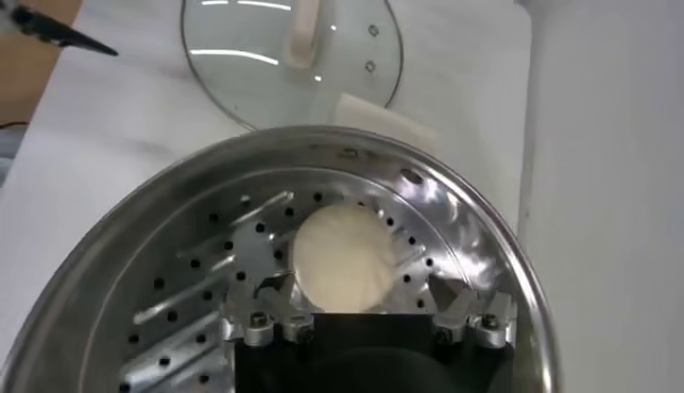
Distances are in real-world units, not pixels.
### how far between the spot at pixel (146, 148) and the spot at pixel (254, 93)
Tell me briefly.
Roughly 135 mm in a straight line.

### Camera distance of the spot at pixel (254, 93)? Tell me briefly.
419 mm or so.

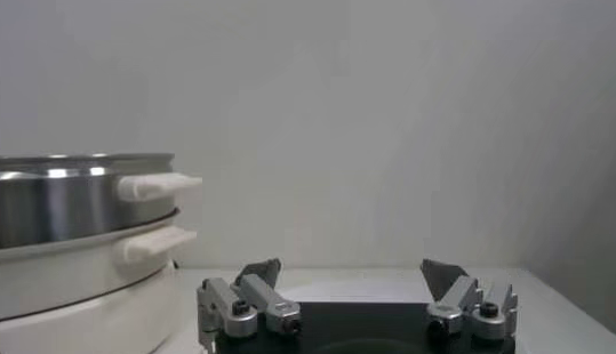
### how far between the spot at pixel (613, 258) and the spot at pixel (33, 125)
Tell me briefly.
Roughly 1124 mm in a straight line.

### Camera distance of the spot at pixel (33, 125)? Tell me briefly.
775 mm or so.

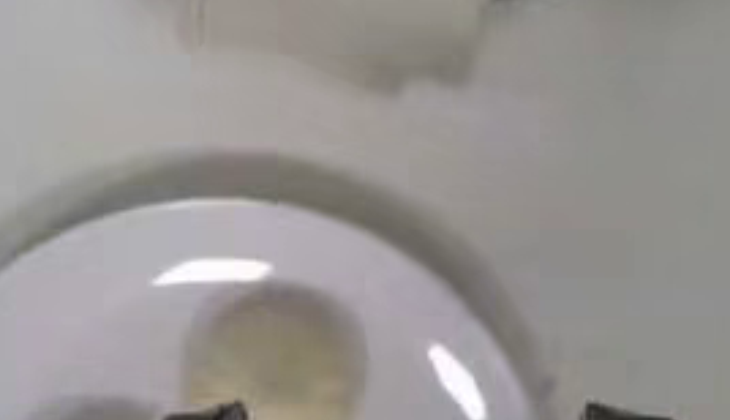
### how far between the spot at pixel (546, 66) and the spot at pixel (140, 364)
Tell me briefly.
Roughly 242 mm in a straight line.

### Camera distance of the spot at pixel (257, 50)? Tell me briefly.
421 mm or so.

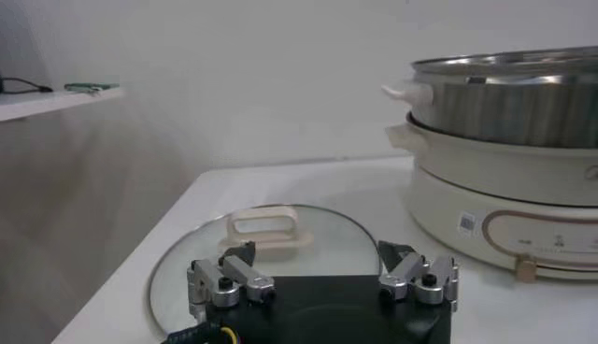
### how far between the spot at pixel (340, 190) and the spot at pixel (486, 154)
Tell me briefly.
Roughly 295 mm in a straight line.

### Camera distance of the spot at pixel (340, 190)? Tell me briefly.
575 mm or so.

